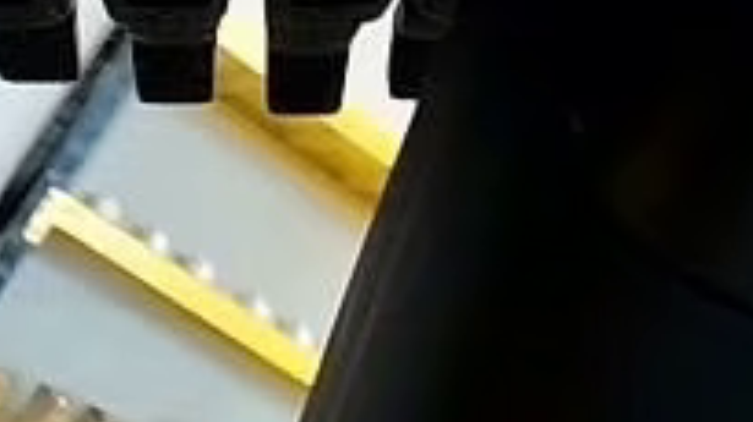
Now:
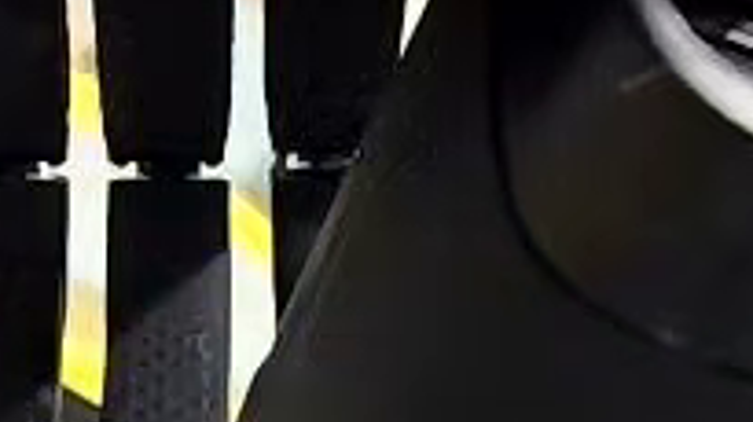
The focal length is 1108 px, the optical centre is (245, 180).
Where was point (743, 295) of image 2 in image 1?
on the gripper
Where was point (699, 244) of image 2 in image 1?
on the gripper
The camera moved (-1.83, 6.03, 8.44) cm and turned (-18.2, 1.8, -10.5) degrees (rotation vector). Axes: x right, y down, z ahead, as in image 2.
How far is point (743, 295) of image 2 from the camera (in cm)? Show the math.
Match in image 1: it moves with the camera, so can't triangulate
Estimated depth ≈ 7.0 cm
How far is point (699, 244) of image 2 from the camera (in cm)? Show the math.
Match in image 1: it moves with the camera, so can't triangulate
Estimated depth ≈ 6.9 cm
